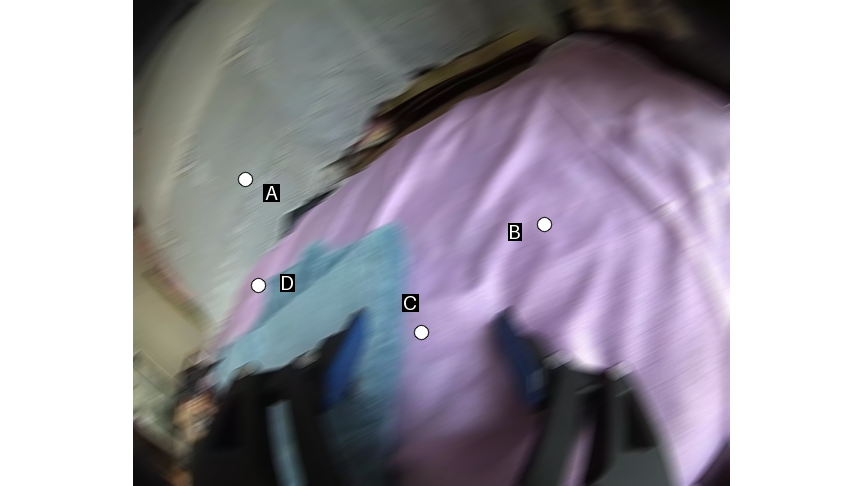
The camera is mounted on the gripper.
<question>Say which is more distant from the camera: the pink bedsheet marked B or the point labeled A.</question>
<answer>The point labeled A.</answer>
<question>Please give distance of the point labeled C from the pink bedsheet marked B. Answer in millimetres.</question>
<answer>105 mm.</answer>
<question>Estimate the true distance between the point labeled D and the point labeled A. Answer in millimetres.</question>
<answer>346 mm.</answer>
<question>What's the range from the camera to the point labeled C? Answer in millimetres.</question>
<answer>139 mm.</answer>
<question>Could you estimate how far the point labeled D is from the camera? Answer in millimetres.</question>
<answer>496 mm.</answer>
